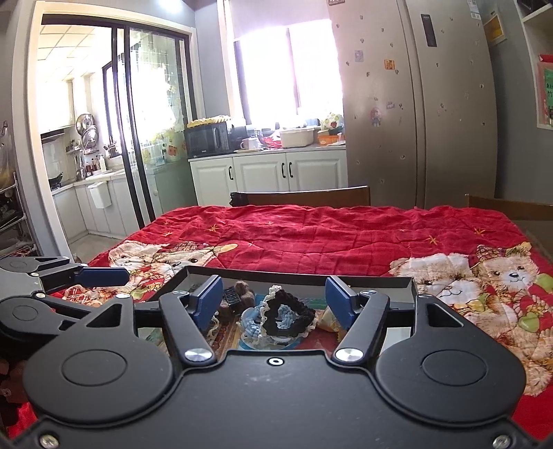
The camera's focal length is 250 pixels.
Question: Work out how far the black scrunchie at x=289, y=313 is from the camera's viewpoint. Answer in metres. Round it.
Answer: That's 0.28 m.

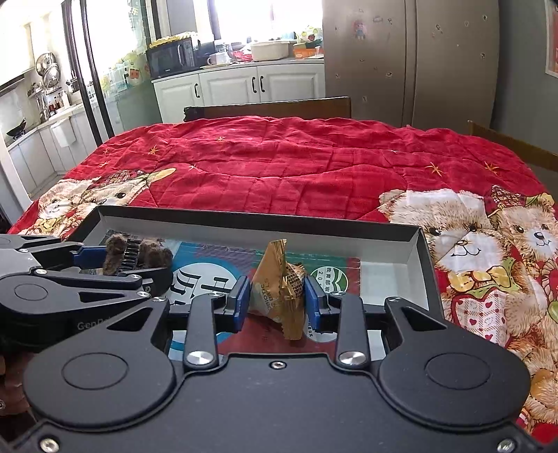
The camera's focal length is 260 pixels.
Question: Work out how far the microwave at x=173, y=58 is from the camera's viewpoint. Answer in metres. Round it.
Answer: That's 1.58 m.

